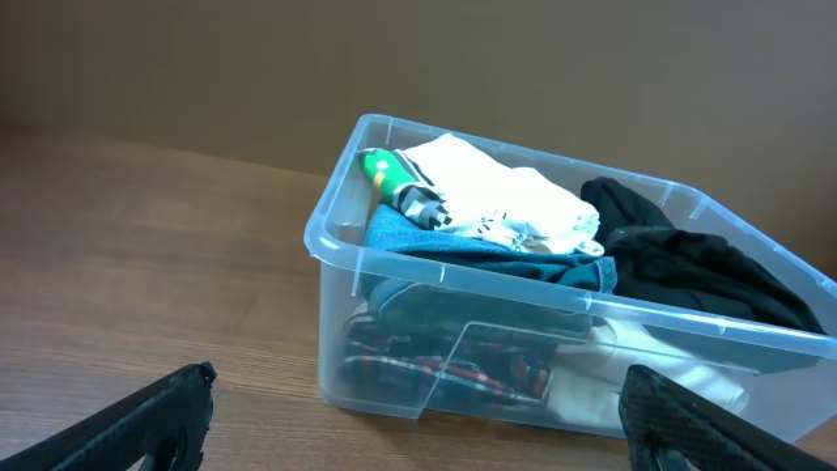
forward TCP travel left to the black cloth located at [682, 268] (centimetres): 21
the blue cloth located at [577, 270] left/right from fingers (centimetres; use signs: + is left): -9
jaw tips to the blue cloth located at [577, 270] forward along the tool axis (centimetres): 13
the black cloth located at [682, 268] side relative to gripper (left/right): right
